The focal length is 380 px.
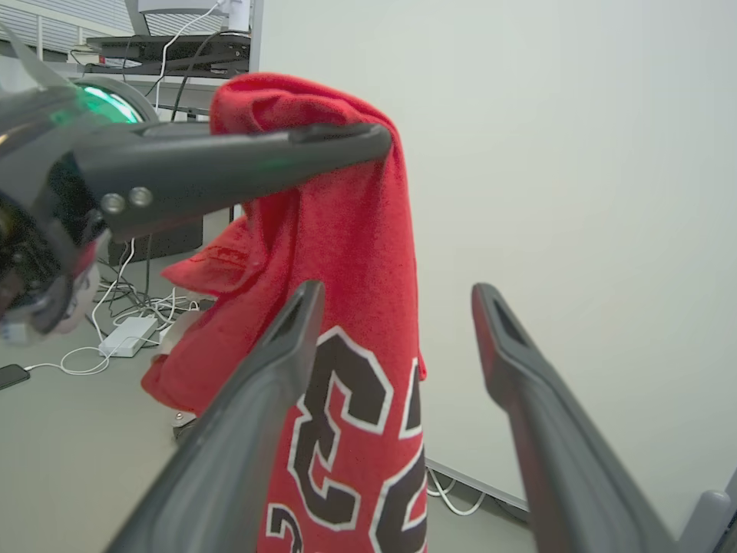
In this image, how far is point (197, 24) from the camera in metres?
1.028

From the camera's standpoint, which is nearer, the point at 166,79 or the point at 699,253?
the point at 699,253

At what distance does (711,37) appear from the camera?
41.7cm

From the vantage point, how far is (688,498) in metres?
0.543

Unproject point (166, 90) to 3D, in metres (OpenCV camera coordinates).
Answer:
(-0.567, -0.525, 1.086)

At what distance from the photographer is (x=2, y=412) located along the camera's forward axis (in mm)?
875

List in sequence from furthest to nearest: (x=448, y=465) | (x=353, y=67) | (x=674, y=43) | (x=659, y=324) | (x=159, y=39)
(x=159, y=39), (x=448, y=465), (x=353, y=67), (x=659, y=324), (x=674, y=43)

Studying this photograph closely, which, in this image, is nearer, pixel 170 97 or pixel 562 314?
pixel 562 314

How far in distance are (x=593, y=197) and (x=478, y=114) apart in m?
0.219

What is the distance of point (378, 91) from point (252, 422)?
68.4cm

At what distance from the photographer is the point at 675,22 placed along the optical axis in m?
0.431

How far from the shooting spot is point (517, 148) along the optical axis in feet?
1.849

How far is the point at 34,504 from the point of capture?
67.6 cm

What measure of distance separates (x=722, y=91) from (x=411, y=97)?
43.8cm

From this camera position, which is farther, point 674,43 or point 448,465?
point 448,465

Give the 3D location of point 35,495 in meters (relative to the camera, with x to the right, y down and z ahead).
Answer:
(-0.599, 0.393, 0.692)

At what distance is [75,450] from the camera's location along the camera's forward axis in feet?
2.627

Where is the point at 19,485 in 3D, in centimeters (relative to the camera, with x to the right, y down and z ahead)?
(-64.2, 38.5, 70.6)

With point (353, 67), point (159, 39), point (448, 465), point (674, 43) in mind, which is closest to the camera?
point (674, 43)

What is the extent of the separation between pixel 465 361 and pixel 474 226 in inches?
9.75

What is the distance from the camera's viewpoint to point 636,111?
18.75 inches

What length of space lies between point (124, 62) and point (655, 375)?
5.292 ft

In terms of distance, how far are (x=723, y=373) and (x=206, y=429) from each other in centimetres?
69.7
